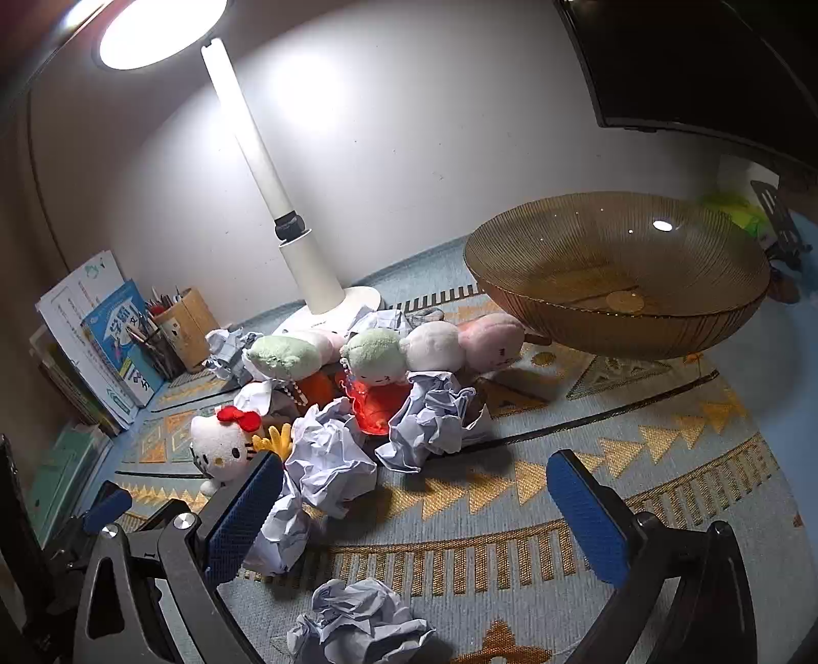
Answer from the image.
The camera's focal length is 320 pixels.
Quick one: is the small toy at column 373, row 358 under 7.3 cm wide? Yes or no? Answer: Yes
Which is farther away in this picture, the amber ribbed bowl at column 637, row 301 or the small toy at column 373, row 358? Answer in a sentence. Answer: Of the pair the amber ribbed bowl at column 637, row 301 and the small toy at column 373, row 358, the one farther out is the amber ribbed bowl.
